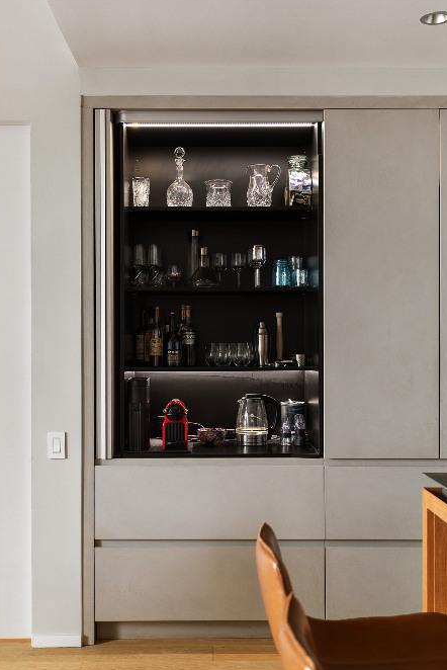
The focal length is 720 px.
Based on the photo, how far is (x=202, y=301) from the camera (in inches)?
143

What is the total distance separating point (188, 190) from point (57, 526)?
5.36ft

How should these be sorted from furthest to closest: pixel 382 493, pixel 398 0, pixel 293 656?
pixel 382 493, pixel 398 0, pixel 293 656

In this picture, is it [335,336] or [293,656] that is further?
[335,336]

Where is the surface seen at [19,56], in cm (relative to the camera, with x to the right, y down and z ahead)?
(-89, -122, 315)

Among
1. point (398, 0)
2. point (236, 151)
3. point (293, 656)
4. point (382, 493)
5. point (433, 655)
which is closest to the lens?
point (293, 656)

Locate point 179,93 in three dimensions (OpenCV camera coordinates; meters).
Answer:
(-0.19, -1.05, 3.14)

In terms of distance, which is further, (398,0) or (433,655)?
(398,0)

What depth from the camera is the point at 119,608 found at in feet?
10.1

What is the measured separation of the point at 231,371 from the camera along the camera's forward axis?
354 cm

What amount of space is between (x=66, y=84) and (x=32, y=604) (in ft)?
7.46

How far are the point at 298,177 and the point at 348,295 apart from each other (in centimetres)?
62

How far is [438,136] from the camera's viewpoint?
3.15m

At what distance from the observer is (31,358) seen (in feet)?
10.2

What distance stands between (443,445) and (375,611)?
77cm

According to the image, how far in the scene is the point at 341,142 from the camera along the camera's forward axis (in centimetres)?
314

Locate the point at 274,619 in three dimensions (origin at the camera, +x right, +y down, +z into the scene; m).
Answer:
(0.11, 0.59, 1.48)

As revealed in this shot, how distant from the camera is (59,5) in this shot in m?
2.58

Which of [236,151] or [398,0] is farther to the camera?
[236,151]

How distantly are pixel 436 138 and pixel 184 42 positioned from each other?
116cm

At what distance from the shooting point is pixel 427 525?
6.79 feet

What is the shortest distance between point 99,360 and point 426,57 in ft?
6.25

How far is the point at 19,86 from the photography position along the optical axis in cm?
315
